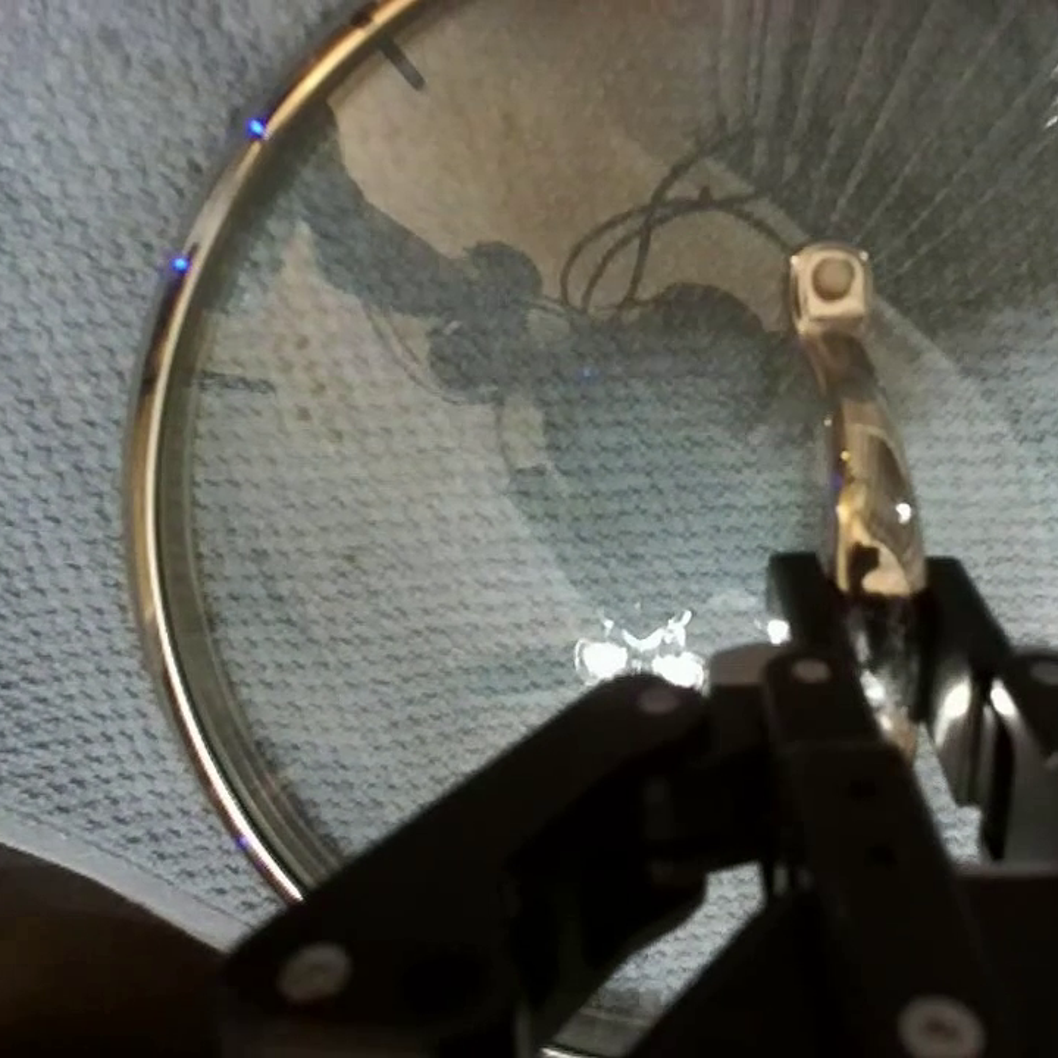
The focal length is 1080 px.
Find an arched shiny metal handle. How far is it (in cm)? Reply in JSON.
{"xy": [873, 526], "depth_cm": 16.0}
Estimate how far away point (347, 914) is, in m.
0.089
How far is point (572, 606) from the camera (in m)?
0.230
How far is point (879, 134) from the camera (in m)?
0.210
